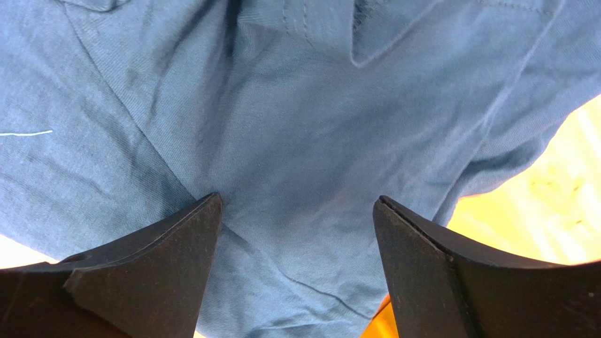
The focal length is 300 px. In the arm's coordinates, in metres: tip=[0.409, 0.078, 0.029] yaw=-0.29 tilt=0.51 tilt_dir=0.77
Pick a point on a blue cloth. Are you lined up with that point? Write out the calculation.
Blue cloth: pixel (303, 106)
Where the gripper would land: (292, 197)
Error right in the image ≈ 0.006 m
Error up in the image ≈ 0.046 m
Image right, in the arm's axes = (cos(yaw), sin(yaw)) = (cos(-0.29), sin(-0.29)) = (0.958, -0.286)
Image up, in the arm's axes = (-sin(yaw), cos(yaw)) = (0.286, 0.958)
Move = error right × image right + error up × image up = 0.006 × (0.958, -0.286) + 0.046 × (0.286, 0.958) = (0.019, 0.042) m
Target = tip + move = (0.409, 0.078) + (0.019, 0.042) = (0.428, 0.120) m
Distance to move = √(0.019² + 0.042²) = 0.046 m
Lined up (within 0.02 m)? 0.046 ≥ 0.02, so no
